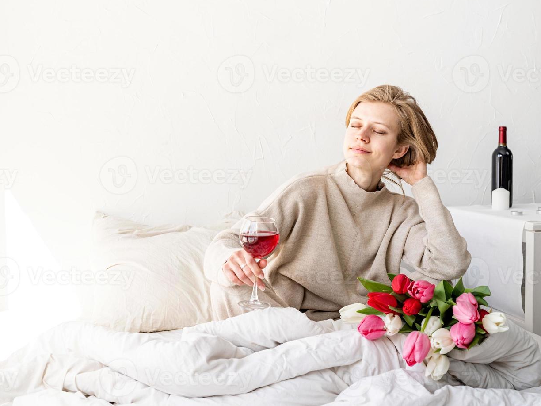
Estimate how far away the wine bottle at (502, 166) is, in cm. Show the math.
Opposite edges: (500, 126), (510, 207)
Real size: about 33.5 cm
Size in pixels = sqrt((510 - 500)^2 + (207 - 126)^2) = 82 px
Focal length: about 560 px
Distance from the camera = focal length * real size / size in pixels = 560 * 33.5 / 82 = 228.8 cm
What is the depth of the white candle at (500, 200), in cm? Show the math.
Opposite edges: (500, 187), (500, 210)
Real size: about 9.2 cm
Size in pixels = 210 - 187 = 23 px
Distance from the camera = focal length * real size / size in pixels = 560 * 9.2 / 23 = 224.0 cm
